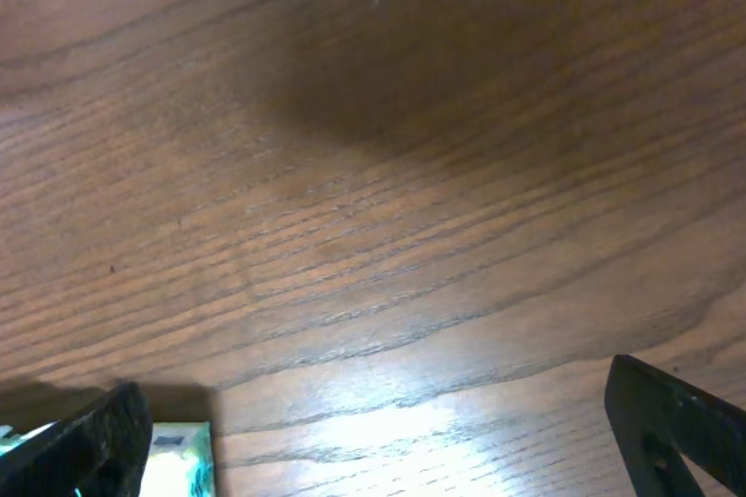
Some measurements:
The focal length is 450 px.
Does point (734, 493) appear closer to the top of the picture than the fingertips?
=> No.
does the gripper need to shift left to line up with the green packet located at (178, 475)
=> Yes.
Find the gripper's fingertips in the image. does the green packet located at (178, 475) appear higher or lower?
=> Lower.
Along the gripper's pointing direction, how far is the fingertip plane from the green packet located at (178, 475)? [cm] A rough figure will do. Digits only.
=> 5
